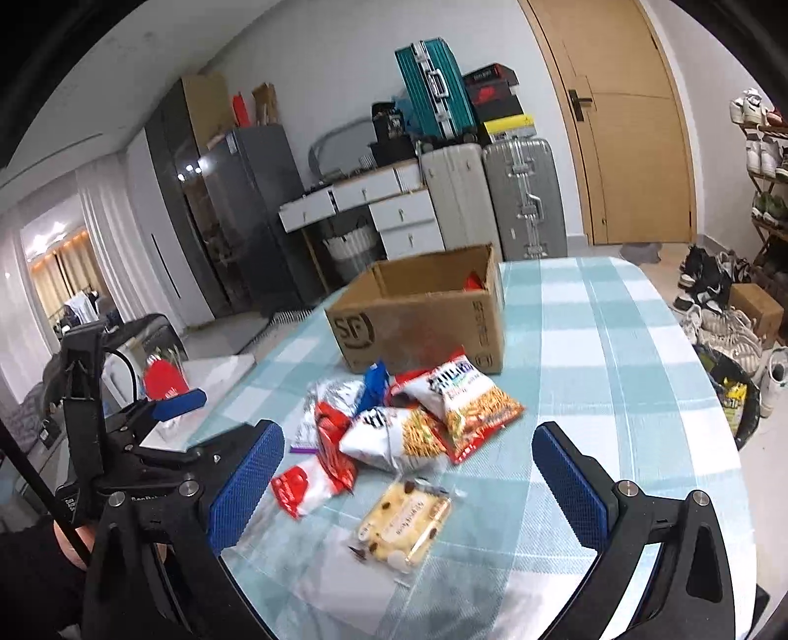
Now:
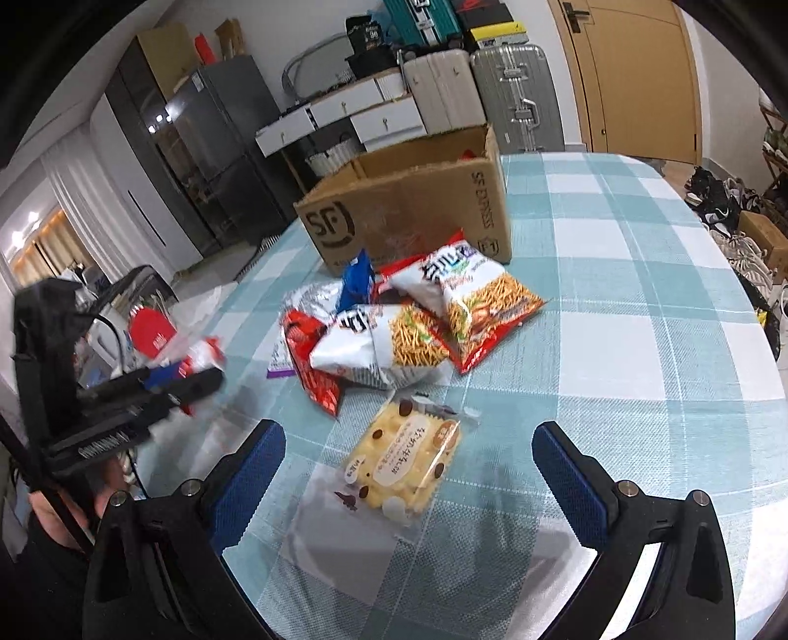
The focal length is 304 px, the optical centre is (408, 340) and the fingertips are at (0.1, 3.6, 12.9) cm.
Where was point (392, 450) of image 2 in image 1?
[397, 517]
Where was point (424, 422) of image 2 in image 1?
[423, 498]
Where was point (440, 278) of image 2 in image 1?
[442, 390]
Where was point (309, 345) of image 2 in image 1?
[338, 434]
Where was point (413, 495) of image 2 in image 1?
[412, 550]
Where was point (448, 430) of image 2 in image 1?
[441, 504]
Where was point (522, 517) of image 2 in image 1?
[498, 570]
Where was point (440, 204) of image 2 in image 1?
[446, 324]
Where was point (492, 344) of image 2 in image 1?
[480, 442]
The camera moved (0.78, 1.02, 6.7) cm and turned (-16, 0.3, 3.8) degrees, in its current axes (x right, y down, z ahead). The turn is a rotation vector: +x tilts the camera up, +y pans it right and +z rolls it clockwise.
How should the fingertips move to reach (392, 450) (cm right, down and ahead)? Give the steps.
In image 1: (397, 517)
Lens distortion: too large to triangulate
Depth by eye ≈ 18.6 cm
Right of the camera ≈ -1.0 cm
Down from the camera ≈ 7.0 cm
Offset = (right, down, depth) - fingertips = (-1.0, 7.0, 18.6) - (0.1, 3.6, 12.9) = (-1.1, 3.4, 5.7) cm
Would the fingertips close on that exact spot? no
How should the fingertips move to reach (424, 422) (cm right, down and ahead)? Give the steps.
In image 1: (423, 498)
Lens distortion: too large to triangulate
Depth by eye ≈ 19.0 cm
Right of the camera ≈ 1.0 cm
Down from the camera ≈ 5.3 cm
Offset = (right, down, depth) - fingertips = (1.0, 5.3, 19.0) - (0.1, 3.6, 12.9) = (0.9, 1.7, 6.1) cm
Would the fingertips close on that exact spot? no
